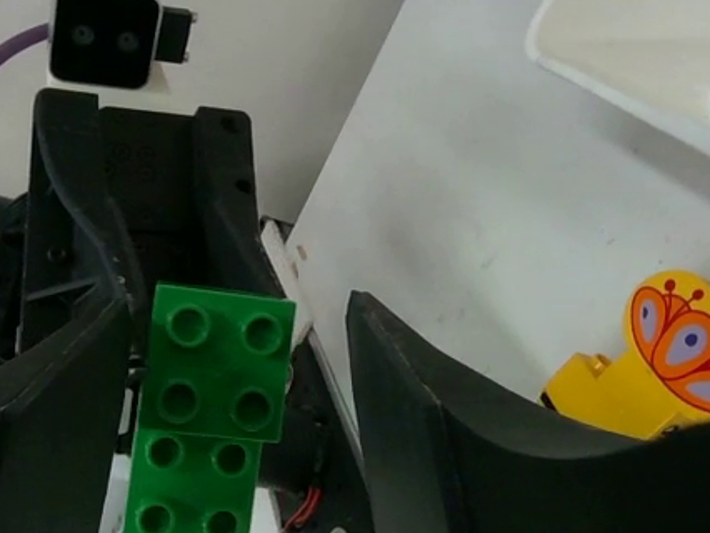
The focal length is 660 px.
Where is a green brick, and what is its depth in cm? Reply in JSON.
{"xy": [194, 483], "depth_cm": 14.6}
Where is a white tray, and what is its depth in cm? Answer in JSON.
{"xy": [664, 17], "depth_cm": 26.5}
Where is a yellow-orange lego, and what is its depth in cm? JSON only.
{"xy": [709, 355], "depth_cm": 22.4}
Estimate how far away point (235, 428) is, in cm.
14.5
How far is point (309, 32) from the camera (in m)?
0.664
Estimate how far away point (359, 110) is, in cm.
61.7
